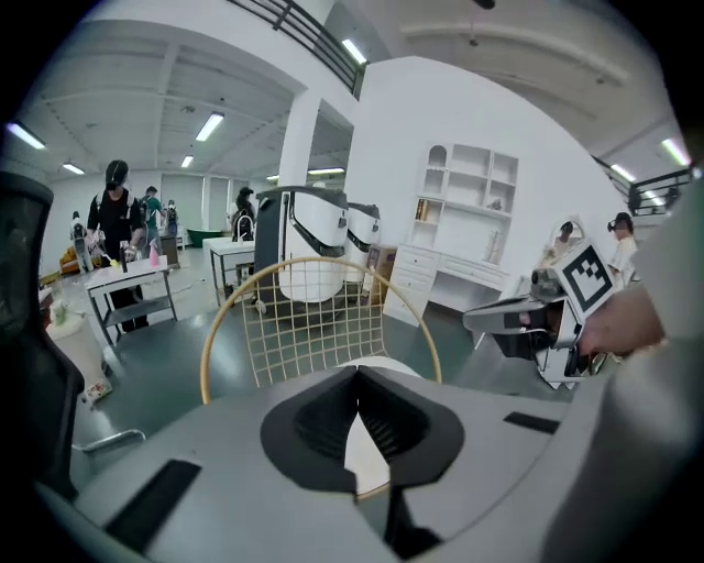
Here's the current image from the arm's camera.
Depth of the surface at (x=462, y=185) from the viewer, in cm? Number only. 145.7
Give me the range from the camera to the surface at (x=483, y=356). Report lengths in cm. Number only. 119.1
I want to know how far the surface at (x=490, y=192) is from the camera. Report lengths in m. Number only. 1.310
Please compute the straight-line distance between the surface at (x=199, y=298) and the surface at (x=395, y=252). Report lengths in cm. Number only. 262.0
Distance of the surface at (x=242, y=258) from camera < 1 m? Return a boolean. false
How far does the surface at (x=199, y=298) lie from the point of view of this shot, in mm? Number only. 1809
